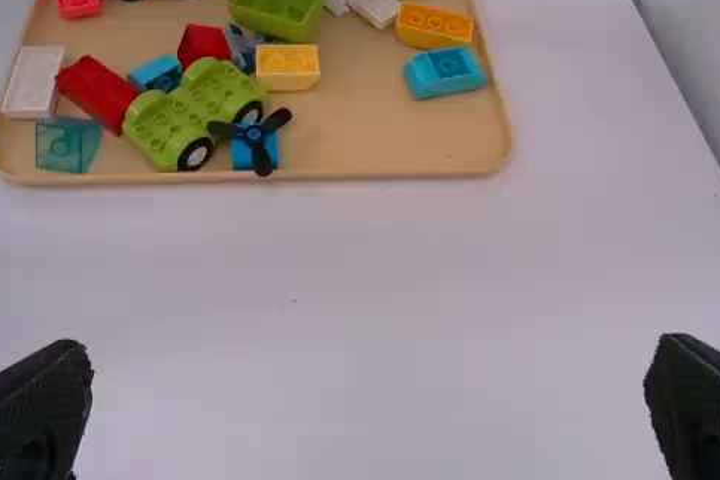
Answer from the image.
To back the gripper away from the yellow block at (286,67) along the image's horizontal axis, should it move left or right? Right
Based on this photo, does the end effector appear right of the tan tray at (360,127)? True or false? True
